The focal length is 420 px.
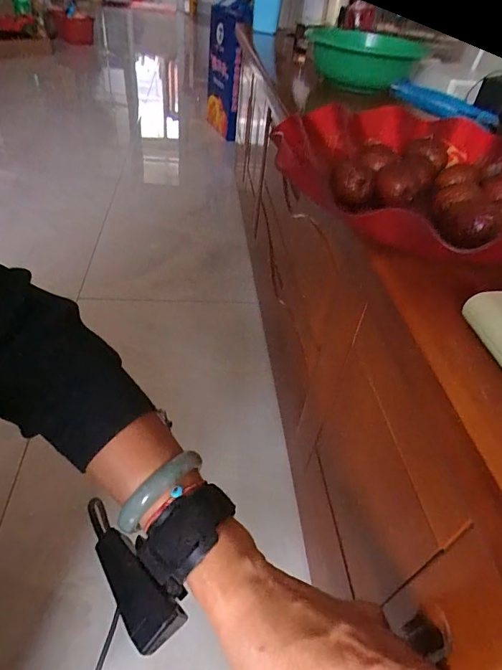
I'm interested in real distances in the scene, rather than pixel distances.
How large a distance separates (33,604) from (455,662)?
45.4cm

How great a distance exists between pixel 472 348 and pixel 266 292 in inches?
29.02

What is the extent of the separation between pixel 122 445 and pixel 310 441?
0.958 feet

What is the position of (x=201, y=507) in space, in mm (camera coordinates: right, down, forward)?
(-30, 105, 256)

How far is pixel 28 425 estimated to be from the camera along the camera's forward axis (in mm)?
296

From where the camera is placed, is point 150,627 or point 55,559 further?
point 55,559

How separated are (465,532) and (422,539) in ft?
0.179

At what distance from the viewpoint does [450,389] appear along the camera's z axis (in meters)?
0.206

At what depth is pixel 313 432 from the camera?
1.648ft

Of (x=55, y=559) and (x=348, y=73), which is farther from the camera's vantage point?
(x=348, y=73)

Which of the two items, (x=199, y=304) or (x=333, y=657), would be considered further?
(x=199, y=304)

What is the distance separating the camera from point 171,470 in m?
0.261

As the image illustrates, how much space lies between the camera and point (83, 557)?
1.663ft

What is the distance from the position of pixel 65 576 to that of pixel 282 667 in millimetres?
378

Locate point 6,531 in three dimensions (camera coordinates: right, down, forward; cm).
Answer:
(-31.3, 25.2, 53.8)

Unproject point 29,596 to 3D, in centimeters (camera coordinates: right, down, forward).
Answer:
(-25.6, 30.1, 48.4)

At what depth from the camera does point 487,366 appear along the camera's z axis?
21.4 cm

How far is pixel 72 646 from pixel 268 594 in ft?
1.114

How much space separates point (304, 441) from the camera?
52.8cm

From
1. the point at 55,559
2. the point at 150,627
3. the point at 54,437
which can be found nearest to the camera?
the point at 150,627

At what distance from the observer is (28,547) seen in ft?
1.720

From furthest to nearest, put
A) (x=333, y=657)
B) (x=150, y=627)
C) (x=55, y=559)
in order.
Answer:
(x=55, y=559) → (x=150, y=627) → (x=333, y=657)

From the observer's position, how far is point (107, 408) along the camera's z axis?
30.3 cm
